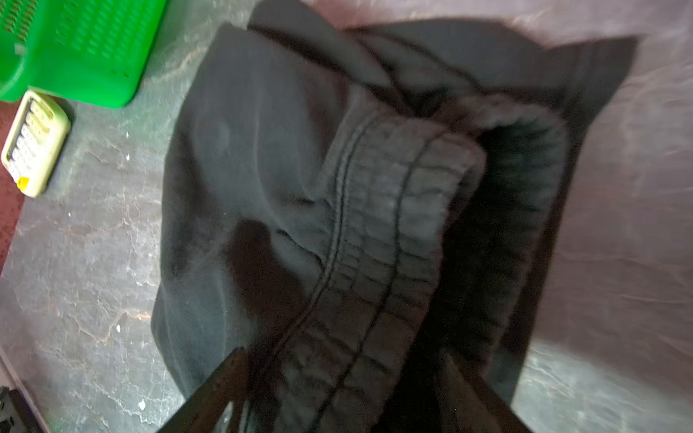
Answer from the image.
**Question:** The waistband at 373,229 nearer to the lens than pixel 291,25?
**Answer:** Yes

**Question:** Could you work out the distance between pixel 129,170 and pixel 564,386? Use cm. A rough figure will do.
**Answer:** 42

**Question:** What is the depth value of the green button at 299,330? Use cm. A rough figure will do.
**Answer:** Not in view

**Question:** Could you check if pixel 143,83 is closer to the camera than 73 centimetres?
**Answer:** Yes

